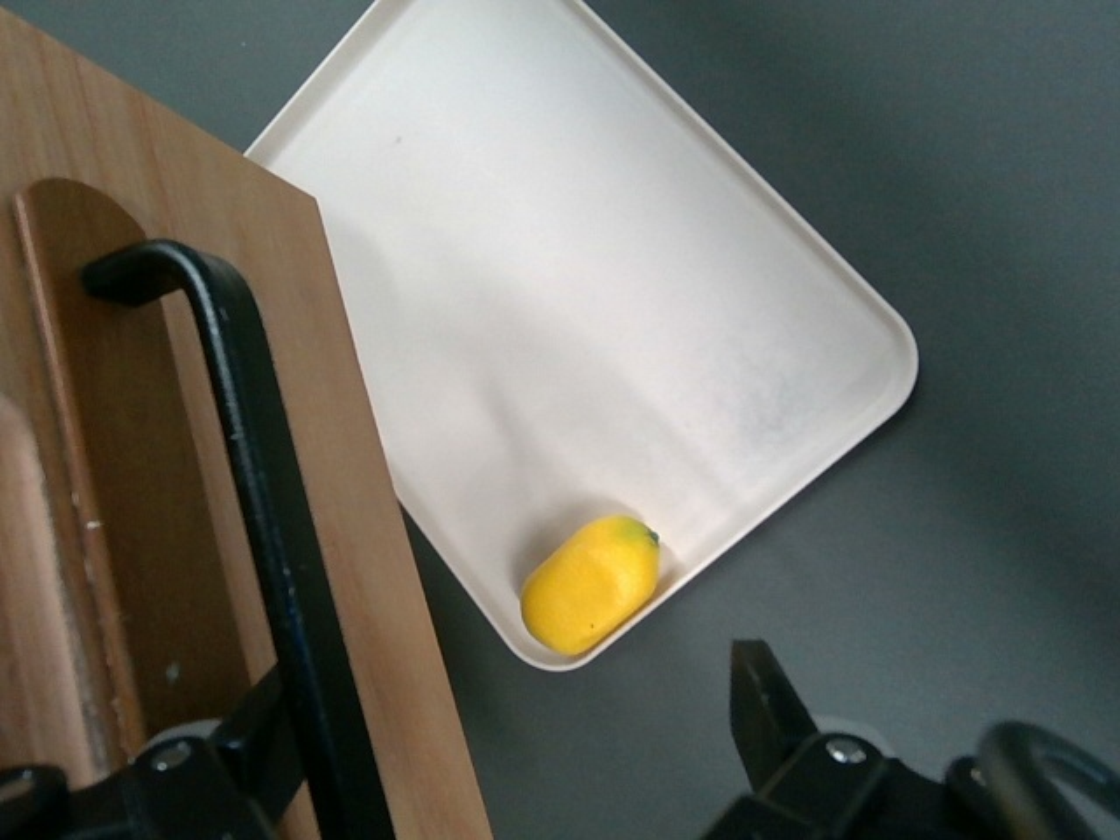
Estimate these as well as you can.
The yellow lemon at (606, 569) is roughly 5 centimetres across.
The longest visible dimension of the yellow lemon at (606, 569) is 8 centimetres.
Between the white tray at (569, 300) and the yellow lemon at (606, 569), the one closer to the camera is the yellow lemon.
